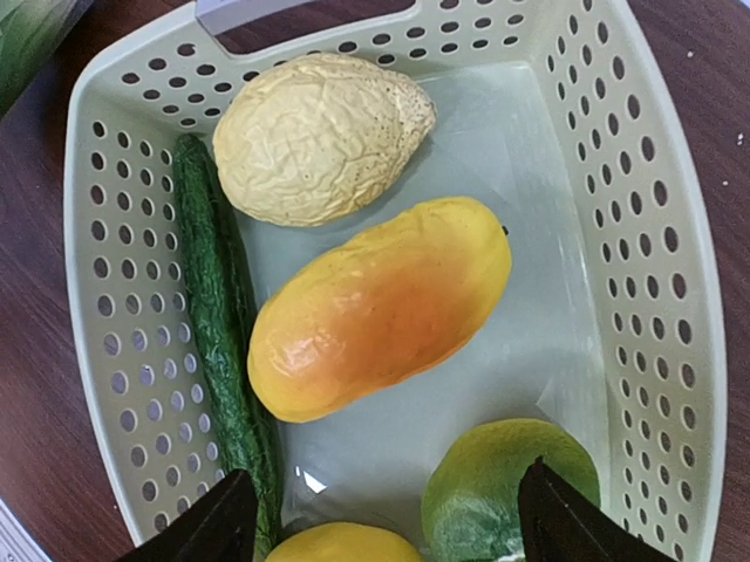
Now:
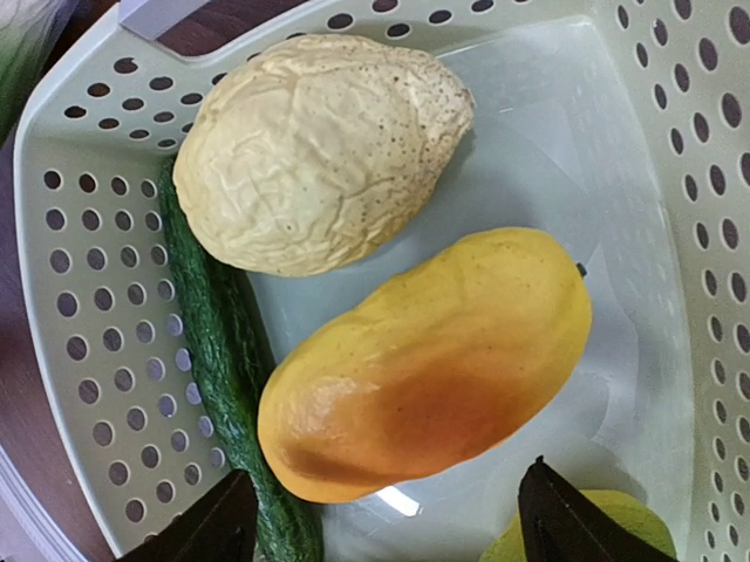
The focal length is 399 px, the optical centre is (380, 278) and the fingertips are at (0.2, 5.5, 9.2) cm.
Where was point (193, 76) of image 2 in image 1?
[231, 69]
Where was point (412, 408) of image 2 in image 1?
[382, 310]
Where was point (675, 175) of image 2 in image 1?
[580, 176]
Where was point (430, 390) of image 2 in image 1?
[397, 295]
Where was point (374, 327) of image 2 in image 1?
[358, 251]
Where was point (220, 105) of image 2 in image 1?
[266, 90]
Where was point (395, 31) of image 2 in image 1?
[384, 59]
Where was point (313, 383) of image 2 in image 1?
[308, 293]
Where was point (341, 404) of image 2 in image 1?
[329, 309]
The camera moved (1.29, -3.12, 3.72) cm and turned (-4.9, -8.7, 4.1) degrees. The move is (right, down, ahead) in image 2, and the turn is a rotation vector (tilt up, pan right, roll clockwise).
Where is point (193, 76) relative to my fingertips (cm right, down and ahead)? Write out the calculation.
Same point in image 1: (231, 69)
Lens distortion: noticeable, but triangulation still works here
Corrected for the turn = (231, 69) rotated by (4.9, 8.7, -4.1) degrees = (276, 44)
Disparity in x = 276 - 193 = 83 px
Pixels from centre = 276 - 380 = -104 px
Depth = (focal length * move right - pixels from centre * move ahead) / disparity = (399 * 1.29 - (-104) * 3.72) / 83 = (514.71 - (-386.88)) / 83 = 901.59 / 83 = 10.9 cm
Right of the camera ≈ -6.1 cm
Down from the camera ≈ -6.6 cm
Offset = (right, down, depth) - fingertips = (-6.1, -6.6, 10.9) - (0.2, 5.5, 9.2) = (-6.3, -12.1, 1.7) cm
Between the fingers? no
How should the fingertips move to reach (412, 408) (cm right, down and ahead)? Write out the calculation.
Same point in image 1: (382, 310)
Lens distortion: small
Corrected for the turn = (382, 310) rotated by (4.9, 8.7, -4.1) degrees = (444, 274)
Disparity in y = 274 - 408 = -134 px
Pixels from centre = 274 - 278 = -4 px
Depth = (focal length * move down - pixels from centre * move ahead) / disparity = (399 * (-3.12) - (-4) * 3.72) / (-134) = (-1244.88 - (-14.88)) / (-134) = -1230 / (-134) = 9.2 cm
Right of the camera = (x - centre x) * depth / focal length = (412 - 380) * 9.2 / 399 = 0.7 cm
Down from the camera = (y - centre y) * depth / focal length = (408 - 278) * 9.2 / 399 = 3.0 cm
Offset = (right, down, depth) - fingertips = (0.7, 3.0, 9.2) - (0.2, 5.5, 9.2) = (0.5, -2.5, 0.0) cm
Between the fingers? no
